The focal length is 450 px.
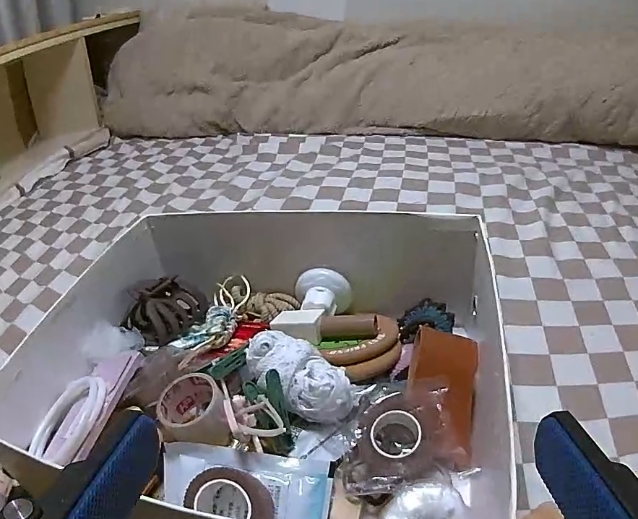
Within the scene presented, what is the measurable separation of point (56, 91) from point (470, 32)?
1016 mm

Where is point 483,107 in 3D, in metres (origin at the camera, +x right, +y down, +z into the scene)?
(0.307, -0.294, 0.776)

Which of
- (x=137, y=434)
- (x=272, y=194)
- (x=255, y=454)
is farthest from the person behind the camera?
(x=272, y=194)

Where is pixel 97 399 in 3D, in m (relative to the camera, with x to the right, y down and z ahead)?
(-0.141, 0.085, 0.247)

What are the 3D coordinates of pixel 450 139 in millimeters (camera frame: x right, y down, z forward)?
(251, -234, 817)

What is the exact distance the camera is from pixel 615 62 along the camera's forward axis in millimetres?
680

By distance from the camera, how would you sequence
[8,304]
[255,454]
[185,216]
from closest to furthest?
1. [255,454]
2. [185,216]
3. [8,304]

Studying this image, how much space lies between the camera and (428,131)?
831mm

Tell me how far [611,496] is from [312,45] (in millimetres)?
986

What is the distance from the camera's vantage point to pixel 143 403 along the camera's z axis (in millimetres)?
259

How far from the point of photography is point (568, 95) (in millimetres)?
705

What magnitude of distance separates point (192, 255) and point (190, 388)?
178 mm

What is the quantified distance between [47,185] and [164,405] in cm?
72.6

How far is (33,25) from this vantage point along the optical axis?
3.178ft

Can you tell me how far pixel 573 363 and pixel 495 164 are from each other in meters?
0.451

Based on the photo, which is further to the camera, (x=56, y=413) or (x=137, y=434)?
(x=56, y=413)

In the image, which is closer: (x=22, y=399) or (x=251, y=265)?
(x=22, y=399)

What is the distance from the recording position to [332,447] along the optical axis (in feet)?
0.861

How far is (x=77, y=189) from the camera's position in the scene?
2.434ft

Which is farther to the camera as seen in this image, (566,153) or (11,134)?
(11,134)

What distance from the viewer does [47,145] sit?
95.5cm

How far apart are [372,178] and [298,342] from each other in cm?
42.1

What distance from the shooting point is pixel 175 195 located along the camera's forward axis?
696 millimetres
